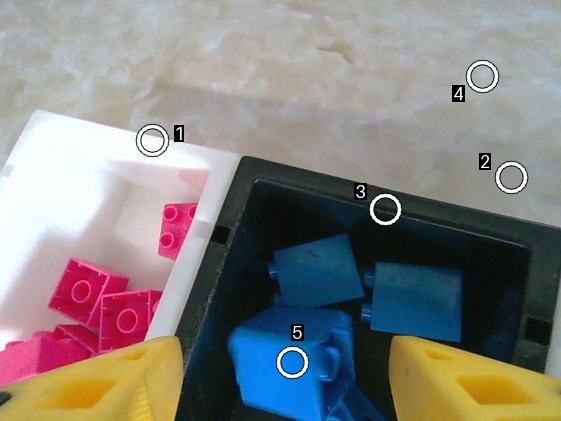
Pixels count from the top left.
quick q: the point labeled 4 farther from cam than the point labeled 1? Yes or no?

yes

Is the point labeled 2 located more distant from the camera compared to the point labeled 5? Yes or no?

yes

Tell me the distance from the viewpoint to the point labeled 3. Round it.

13 cm or so.

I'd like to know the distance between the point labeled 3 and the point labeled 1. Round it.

That's roughly 11 cm.

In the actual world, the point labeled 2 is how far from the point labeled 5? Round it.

Just about 16 cm.

